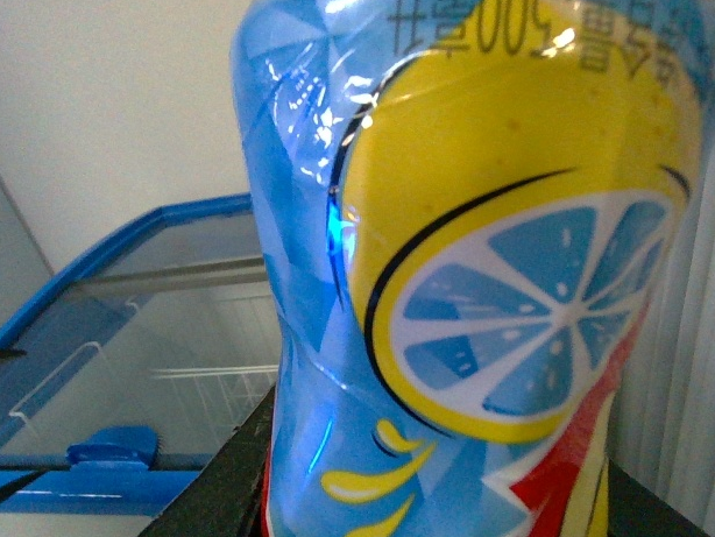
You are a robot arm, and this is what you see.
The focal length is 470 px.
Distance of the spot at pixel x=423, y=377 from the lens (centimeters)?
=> approximately 6.1 centimeters
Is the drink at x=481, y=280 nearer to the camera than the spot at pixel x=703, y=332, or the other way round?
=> the drink at x=481, y=280
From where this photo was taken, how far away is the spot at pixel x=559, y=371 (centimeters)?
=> approximately 6.2 centimeters
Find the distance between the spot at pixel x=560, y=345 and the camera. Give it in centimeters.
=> approximately 6.2 centimeters
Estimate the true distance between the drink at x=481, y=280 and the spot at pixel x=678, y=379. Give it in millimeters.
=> approximately 722 millimeters
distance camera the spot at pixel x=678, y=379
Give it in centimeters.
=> approximately 62.7 centimeters
